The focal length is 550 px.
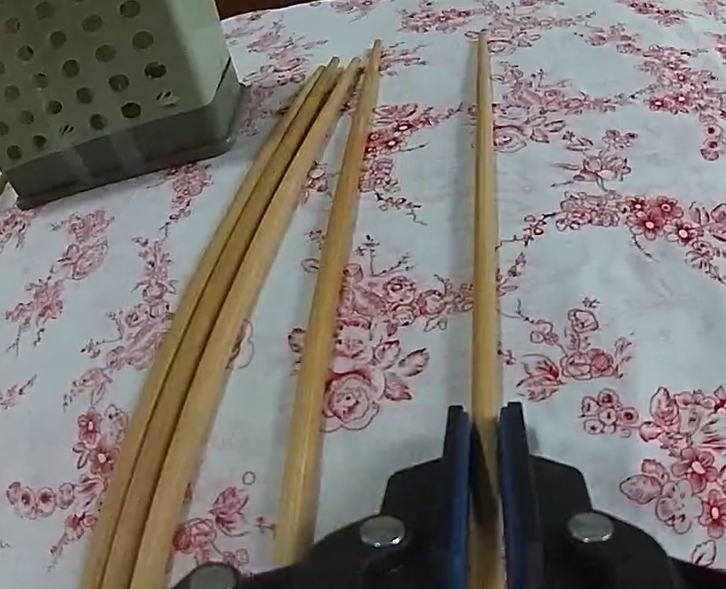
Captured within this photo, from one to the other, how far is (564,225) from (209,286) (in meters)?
0.115

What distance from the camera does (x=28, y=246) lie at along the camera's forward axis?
22.1 cm

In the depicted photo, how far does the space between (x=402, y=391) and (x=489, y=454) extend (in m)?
0.029

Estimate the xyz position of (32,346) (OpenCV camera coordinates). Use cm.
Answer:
(-12.6, 1.9, 18.0)

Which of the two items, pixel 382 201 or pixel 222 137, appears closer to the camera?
pixel 382 201

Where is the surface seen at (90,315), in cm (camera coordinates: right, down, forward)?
(-10.0, 0.7, 18.3)

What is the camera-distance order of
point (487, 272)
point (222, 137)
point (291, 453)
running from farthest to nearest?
point (222, 137)
point (487, 272)
point (291, 453)

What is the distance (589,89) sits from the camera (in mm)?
212

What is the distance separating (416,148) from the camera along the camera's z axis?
0.203 meters

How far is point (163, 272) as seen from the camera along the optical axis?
0.617ft

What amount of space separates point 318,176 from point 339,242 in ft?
0.137

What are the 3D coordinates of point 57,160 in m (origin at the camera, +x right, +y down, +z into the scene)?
(-0.147, -0.060, 0.226)

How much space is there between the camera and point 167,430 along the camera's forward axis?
0.143 meters

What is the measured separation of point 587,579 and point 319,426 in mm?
84

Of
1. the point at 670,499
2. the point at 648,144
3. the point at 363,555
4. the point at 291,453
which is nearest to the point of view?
the point at 363,555

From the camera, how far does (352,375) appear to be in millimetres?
146

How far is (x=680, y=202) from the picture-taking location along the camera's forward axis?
0.161 metres

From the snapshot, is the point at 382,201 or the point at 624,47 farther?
the point at 624,47

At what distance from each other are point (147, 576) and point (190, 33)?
0.605 ft

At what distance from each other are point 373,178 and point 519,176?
5.2 centimetres

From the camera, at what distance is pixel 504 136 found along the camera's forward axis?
199mm

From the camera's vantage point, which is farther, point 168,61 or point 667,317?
point 168,61

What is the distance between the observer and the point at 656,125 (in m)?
0.189
